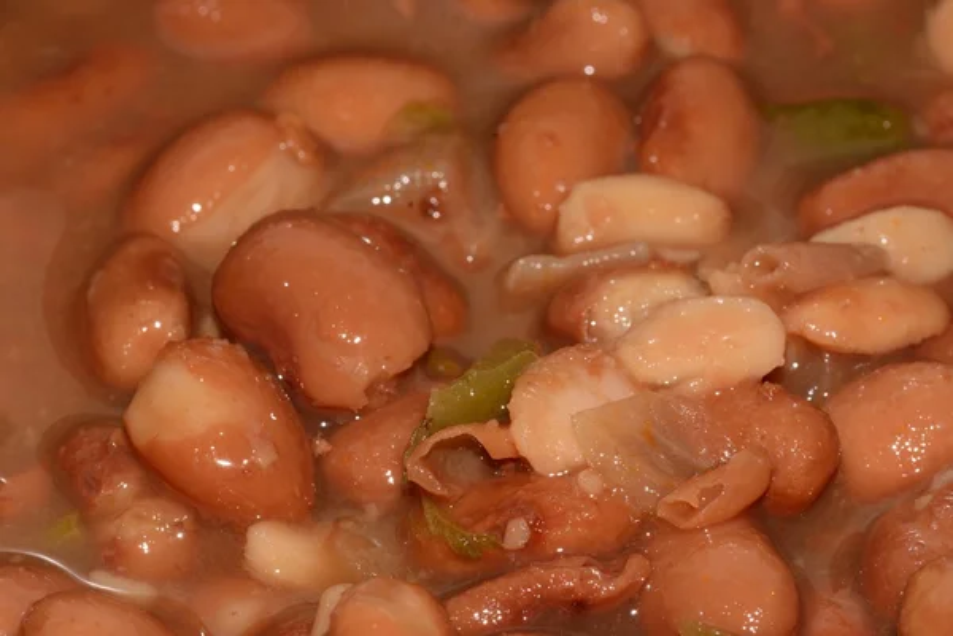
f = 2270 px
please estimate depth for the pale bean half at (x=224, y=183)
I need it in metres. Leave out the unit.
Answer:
0.156
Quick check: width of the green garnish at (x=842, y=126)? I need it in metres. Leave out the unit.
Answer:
0.004
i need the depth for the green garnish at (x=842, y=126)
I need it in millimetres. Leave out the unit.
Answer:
163
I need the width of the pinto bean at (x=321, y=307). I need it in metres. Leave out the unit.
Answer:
0.010
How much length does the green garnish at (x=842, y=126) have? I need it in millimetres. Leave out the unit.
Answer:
10
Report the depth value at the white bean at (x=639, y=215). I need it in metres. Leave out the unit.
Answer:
0.154
